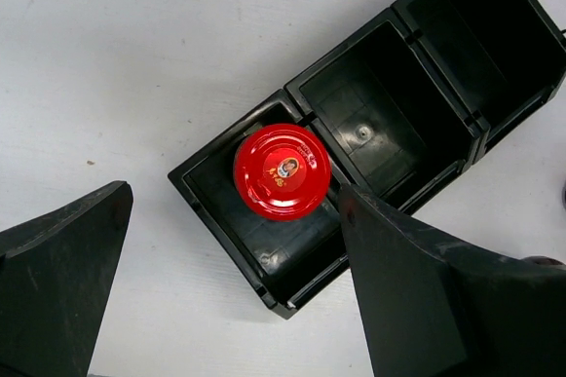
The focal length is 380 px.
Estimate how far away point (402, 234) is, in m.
0.091
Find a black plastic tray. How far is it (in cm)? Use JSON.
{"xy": [406, 104], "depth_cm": 39.4}
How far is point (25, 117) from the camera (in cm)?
37.4
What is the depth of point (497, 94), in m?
0.421
